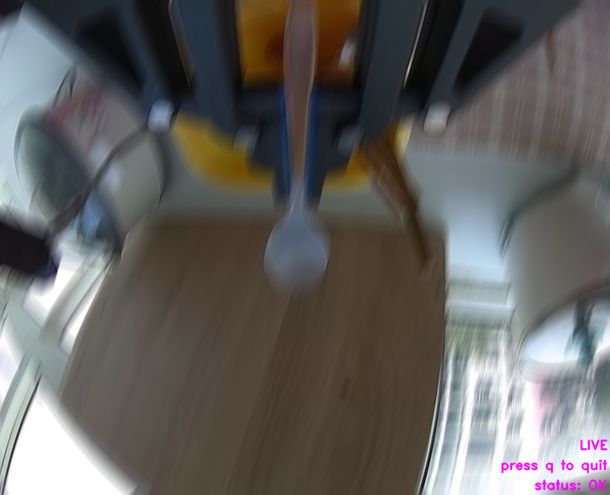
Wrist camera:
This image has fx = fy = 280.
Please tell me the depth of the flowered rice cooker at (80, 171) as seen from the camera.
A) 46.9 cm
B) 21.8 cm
B

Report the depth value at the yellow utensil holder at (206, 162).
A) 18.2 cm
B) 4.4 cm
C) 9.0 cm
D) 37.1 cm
A

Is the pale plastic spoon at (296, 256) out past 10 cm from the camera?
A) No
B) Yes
B

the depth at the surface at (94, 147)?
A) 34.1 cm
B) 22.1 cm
B

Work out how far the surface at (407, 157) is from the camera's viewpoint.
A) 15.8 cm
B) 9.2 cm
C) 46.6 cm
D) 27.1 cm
D

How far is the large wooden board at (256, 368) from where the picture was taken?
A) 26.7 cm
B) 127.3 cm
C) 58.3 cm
A

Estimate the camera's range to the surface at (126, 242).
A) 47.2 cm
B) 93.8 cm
A

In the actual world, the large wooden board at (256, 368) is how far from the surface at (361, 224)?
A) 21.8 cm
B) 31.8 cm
A

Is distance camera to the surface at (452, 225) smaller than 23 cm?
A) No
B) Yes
A

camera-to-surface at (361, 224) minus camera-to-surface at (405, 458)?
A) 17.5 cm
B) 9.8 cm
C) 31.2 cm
A

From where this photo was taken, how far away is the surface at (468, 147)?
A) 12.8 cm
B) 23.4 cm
B

